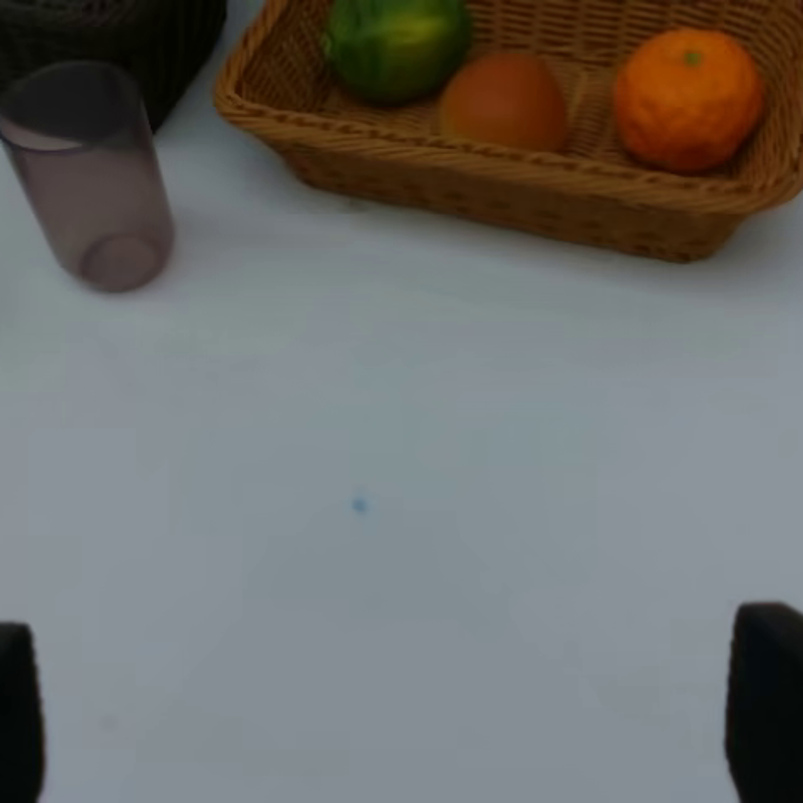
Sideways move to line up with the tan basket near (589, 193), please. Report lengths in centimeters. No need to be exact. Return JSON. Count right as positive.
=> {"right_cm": 11}
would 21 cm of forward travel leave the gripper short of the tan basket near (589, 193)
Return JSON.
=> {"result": true}
